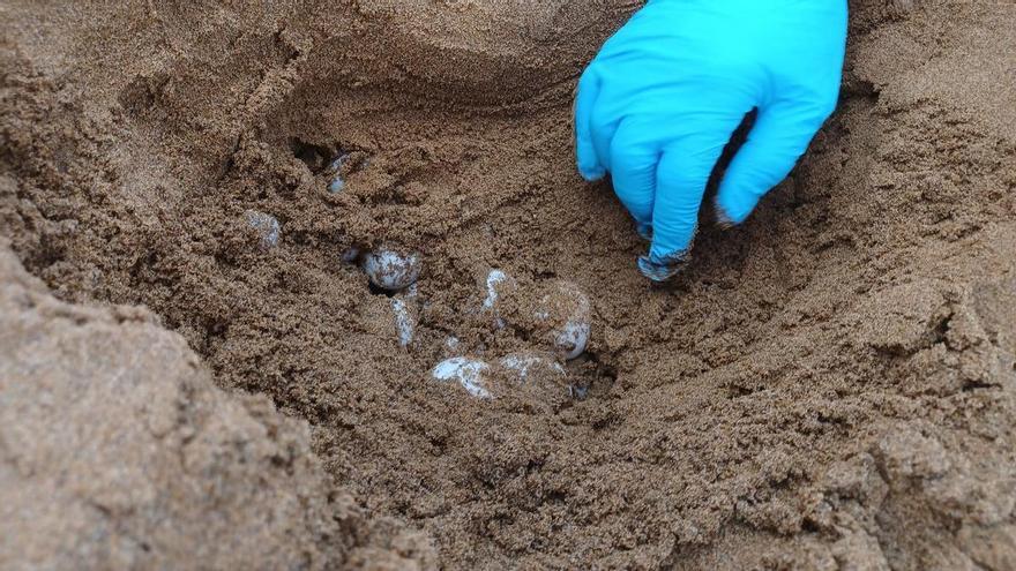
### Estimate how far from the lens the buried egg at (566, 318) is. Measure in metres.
0.495m

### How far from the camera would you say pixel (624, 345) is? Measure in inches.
19.6in

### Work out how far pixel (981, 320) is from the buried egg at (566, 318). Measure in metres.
0.189m

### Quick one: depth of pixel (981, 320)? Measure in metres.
0.397m

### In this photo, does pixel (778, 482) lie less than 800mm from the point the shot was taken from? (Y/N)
Y

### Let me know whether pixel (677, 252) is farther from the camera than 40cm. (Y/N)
Y

